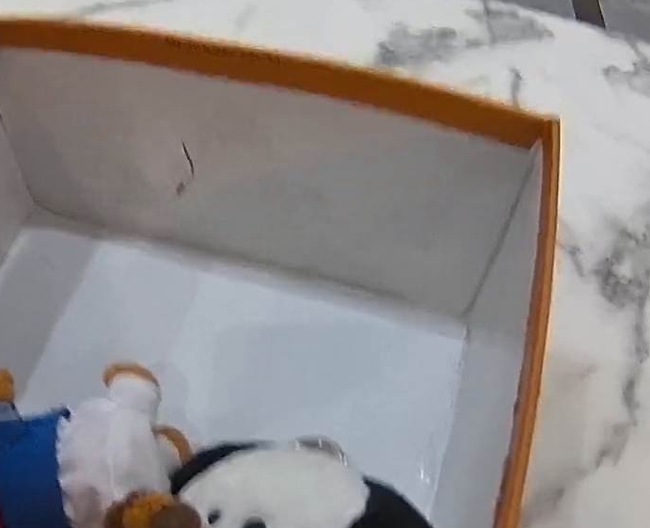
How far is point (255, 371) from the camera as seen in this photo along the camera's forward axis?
0.921 feet

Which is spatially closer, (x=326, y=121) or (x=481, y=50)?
(x=326, y=121)

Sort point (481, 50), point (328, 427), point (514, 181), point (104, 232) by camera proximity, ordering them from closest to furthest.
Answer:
point (514, 181), point (328, 427), point (104, 232), point (481, 50)

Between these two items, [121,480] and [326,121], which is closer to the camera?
[121,480]

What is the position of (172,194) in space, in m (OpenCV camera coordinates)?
(-0.061, -0.029, 0.282)

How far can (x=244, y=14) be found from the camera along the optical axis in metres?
0.444

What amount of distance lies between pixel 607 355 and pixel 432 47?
230mm

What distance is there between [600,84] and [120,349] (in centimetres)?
34.3

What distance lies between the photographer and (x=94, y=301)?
0.294m

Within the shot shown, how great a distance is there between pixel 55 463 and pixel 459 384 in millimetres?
165

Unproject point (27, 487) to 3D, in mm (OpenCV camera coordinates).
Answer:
(-82, 60, 174)

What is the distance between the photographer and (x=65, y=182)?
0.941 feet

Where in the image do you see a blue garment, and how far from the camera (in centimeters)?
(25, 483), 17.5 centimeters

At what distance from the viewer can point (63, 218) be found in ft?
1.012

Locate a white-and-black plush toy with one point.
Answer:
[279,492]

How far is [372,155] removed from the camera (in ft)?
0.796

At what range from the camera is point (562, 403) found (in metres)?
0.286

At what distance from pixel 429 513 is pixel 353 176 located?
0.127 metres

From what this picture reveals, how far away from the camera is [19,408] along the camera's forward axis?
26.4 cm
